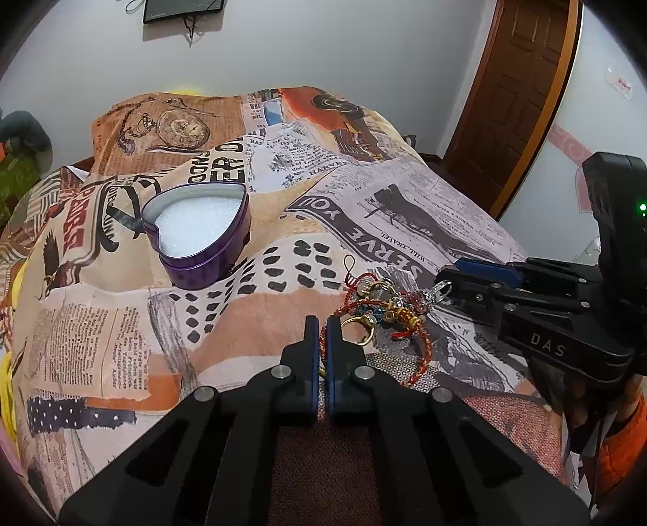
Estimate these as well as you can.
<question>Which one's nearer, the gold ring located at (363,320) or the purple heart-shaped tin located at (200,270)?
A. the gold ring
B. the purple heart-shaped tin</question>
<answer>A</answer>
